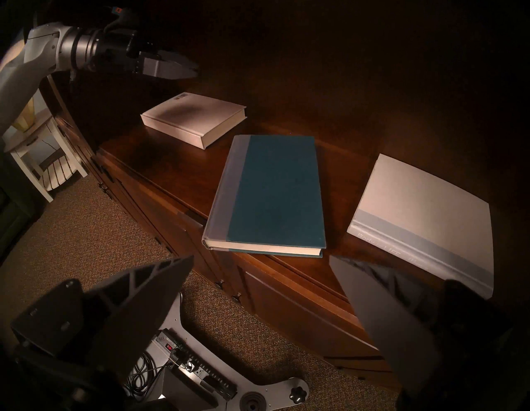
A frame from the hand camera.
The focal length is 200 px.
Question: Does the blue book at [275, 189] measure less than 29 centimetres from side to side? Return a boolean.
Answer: true

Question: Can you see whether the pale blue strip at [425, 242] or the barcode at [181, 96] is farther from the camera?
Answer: the barcode

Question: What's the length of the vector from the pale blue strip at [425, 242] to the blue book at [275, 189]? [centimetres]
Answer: around 22.8 centimetres

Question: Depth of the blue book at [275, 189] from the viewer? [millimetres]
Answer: around 308 millimetres

